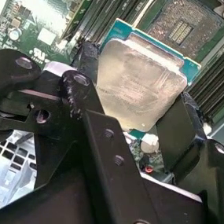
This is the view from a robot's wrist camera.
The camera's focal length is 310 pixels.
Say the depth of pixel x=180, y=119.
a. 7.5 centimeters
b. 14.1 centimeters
b
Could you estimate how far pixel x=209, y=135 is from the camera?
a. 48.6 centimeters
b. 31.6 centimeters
b
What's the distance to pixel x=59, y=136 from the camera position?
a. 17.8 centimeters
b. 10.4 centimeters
b
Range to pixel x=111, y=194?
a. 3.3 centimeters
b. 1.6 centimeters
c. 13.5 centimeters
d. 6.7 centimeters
d
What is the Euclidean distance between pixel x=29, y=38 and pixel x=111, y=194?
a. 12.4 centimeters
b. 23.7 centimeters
b
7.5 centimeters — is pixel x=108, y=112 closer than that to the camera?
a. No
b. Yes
a
